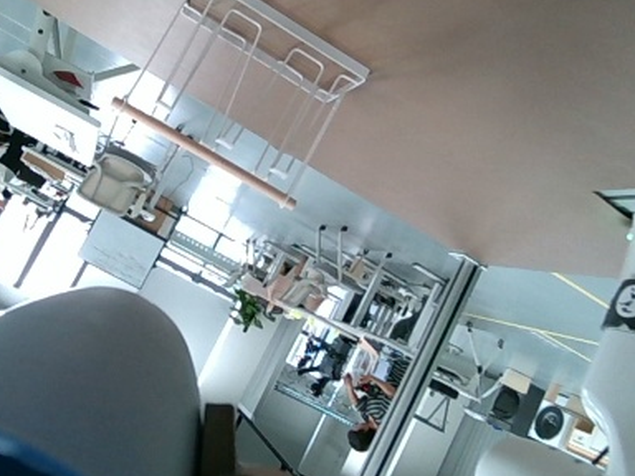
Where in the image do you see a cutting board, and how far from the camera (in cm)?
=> I can't tell, because I don't see any cutting board.
I'd like to know which is nearer the camera: pixel (377, 42) or pixel (42, 448).
=> Pixel (42, 448).
Where in the image do you see the rack, and how far from the camera (in cm)?
=> (242, 83), 95 cm
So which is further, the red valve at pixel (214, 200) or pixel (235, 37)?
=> I don't see a red valve.
